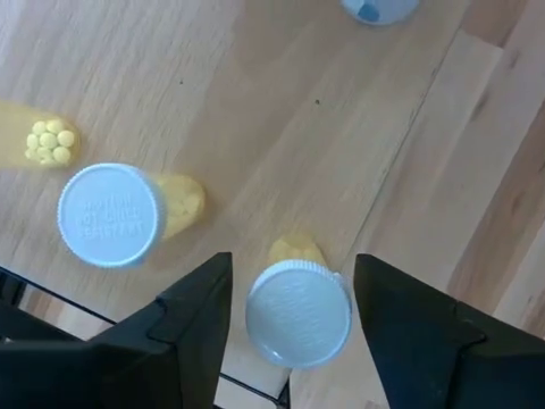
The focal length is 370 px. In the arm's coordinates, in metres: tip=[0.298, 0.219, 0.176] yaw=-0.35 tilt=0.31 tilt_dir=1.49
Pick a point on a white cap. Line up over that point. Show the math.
White cap: at (111, 205)
Spot straight below the gripper: (300, 271)
Offset right in the picture ≈ -0.047 m
Offset up in the picture ≈ 0.020 m
Picture right, in the arm's axes = (cos(yaw), sin(yaw)) = (cos(-0.35), sin(-0.35)) = (0.939, -0.343)
Picture up, in the arm's axes = (-sin(yaw), cos(yaw)) = (0.343, 0.939)
Move = offset right × picture right + offset up × picture up = -0.047 × (0.939, -0.343) + 0.020 × (0.343, 0.939) = (-0.037, 0.035) m
Target = tip + move = (0.298, 0.219) + (-0.037, 0.035) = (0.261, 0.254) m
Distance to move = √((-0.037)² + 0.035²) = 0.051 m
Lined up before moving (within 0.02 m)? 0.051 ≥ 0.02, so no
